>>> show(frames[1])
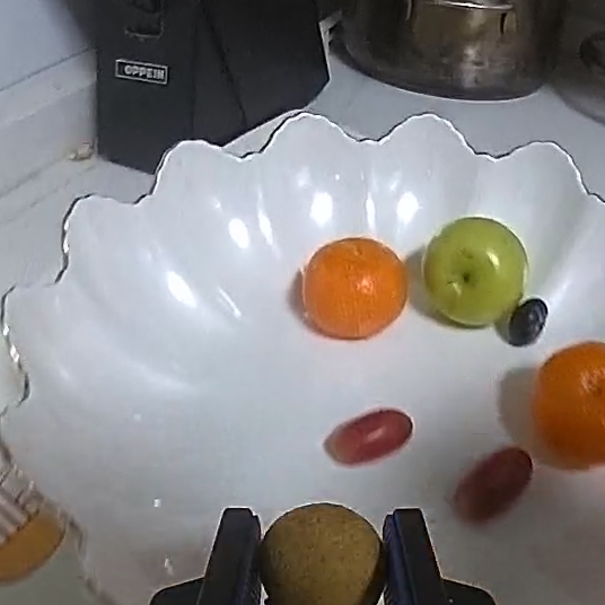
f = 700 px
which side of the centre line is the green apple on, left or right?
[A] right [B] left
[A] right
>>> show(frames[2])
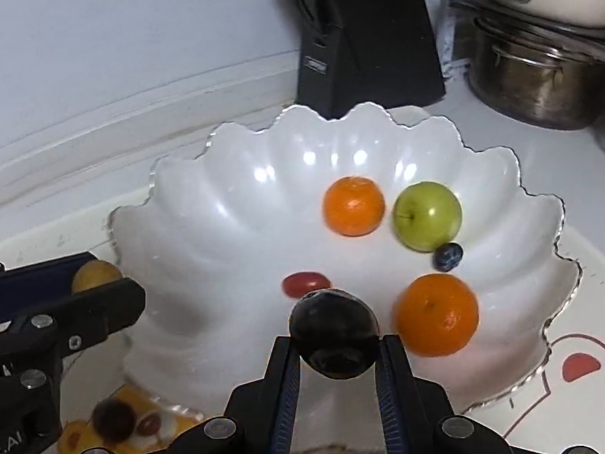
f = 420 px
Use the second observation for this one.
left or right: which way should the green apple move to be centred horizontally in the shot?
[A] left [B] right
[A] left
